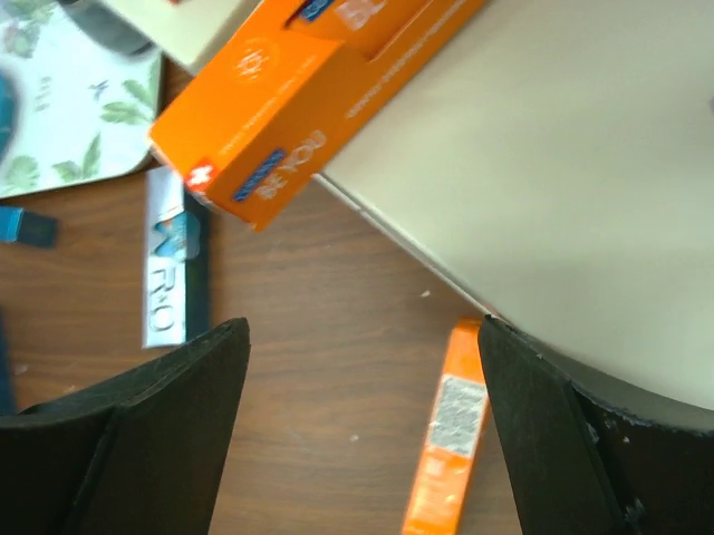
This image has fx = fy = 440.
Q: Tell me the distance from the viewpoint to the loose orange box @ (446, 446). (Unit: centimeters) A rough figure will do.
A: 32 cm
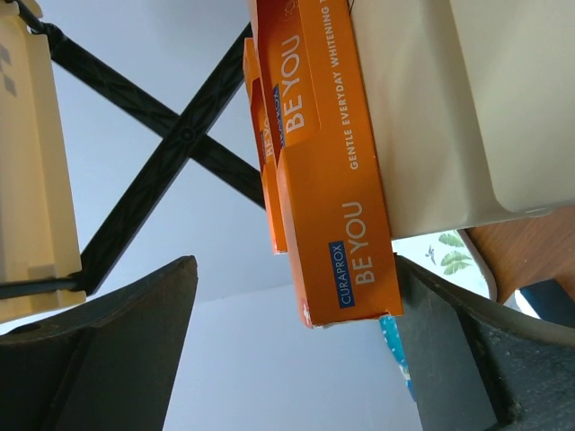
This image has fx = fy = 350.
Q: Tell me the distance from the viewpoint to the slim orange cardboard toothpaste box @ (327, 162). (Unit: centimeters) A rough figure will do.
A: 12 cm
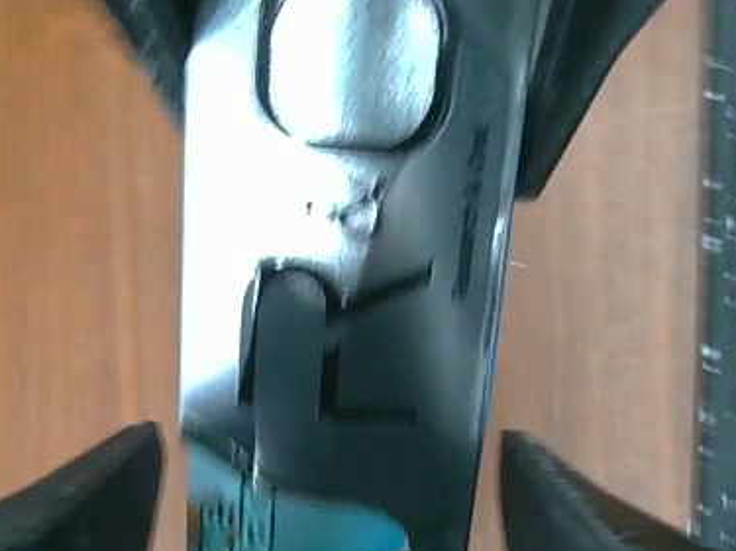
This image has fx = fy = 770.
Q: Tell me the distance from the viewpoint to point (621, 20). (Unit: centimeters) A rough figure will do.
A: 9 cm
